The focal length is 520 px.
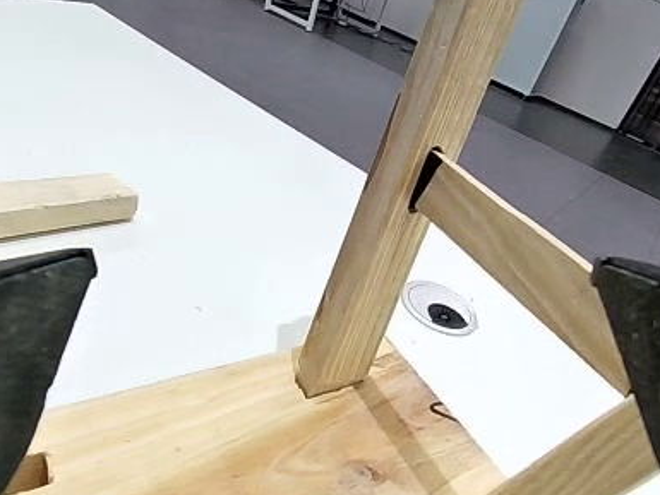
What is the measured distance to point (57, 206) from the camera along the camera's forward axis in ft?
1.068

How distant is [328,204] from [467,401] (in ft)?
0.724

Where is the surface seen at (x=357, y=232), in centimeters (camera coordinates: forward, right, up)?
(22.7, 1.2, 0.7)

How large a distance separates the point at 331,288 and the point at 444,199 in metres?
0.067

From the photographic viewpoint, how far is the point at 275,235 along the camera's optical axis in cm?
39.2

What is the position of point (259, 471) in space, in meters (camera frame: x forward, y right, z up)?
(0.207, -0.027, -0.087)

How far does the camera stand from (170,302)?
30.1 cm

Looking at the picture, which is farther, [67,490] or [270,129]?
[270,129]

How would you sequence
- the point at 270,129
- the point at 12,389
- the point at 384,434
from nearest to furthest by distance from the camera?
1. the point at 12,389
2. the point at 384,434
3. the point at 270,129

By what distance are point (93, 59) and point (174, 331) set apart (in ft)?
1.435

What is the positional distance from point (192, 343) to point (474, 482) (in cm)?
15.3

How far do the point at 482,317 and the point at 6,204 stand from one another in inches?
12.65

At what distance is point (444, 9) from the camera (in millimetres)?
194

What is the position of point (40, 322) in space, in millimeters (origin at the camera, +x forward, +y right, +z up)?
(80, -43, -11)

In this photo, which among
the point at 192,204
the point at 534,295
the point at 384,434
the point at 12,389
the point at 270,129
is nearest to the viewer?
the point at 12,389

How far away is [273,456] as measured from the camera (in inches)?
8.43

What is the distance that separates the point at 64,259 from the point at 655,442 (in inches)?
3.76

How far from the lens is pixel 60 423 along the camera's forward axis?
0.201m

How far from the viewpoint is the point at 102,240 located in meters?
0.330

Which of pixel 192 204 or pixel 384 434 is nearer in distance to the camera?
pixel 384 434

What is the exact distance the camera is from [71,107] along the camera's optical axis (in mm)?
471

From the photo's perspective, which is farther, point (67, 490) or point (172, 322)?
point (172, 322)

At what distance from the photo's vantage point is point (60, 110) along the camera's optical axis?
458 mm
